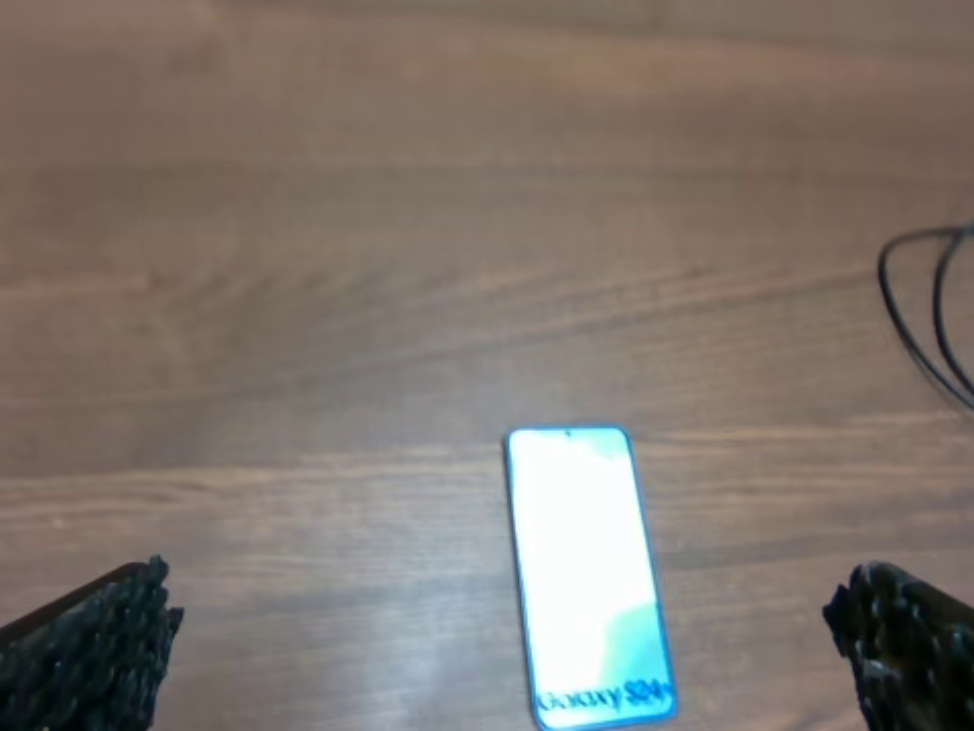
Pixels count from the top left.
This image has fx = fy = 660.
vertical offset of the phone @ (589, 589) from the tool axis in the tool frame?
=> down by 19.4 cm
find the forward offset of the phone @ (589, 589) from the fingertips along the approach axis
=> approx. 19.7 cm
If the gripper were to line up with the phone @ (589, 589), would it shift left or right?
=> right
